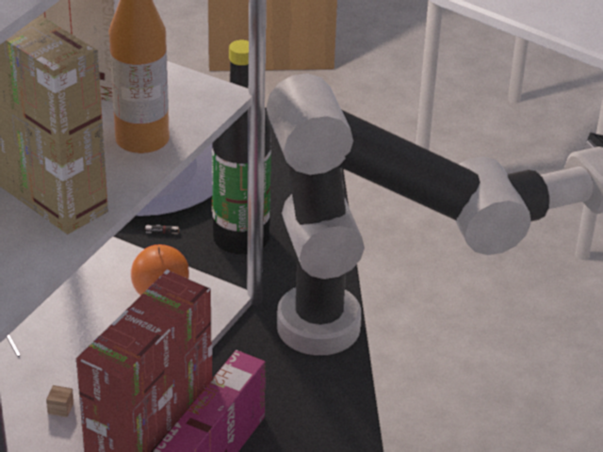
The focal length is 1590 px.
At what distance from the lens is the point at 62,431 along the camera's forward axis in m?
1.831

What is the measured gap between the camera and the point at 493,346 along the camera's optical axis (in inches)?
113.45

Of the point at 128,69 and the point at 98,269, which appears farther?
the point at 98,269

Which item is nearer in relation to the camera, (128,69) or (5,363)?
(128,69)

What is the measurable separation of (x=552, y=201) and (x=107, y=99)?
1.746 feet

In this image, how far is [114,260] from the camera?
207.0 cm

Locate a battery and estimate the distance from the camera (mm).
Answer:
(162, 229), 2127 mm

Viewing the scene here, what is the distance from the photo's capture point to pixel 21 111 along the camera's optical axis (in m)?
1.574

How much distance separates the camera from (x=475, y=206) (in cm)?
179.4

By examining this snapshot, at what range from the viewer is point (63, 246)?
63.27 inches

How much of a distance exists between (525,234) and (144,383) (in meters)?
0.480

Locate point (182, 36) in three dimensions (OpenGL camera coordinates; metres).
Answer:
(-0.276, 0.439, -3.667)

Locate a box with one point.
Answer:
(146, 367)

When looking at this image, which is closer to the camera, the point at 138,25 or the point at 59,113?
the point at 59,113

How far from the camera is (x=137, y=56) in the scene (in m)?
1.654

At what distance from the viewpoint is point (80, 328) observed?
1968 millimetres

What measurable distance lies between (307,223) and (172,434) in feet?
0.990

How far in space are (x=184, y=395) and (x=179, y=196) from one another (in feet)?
1.605

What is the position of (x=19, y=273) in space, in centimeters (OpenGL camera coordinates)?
(-28.0, -4.7, -157.3)
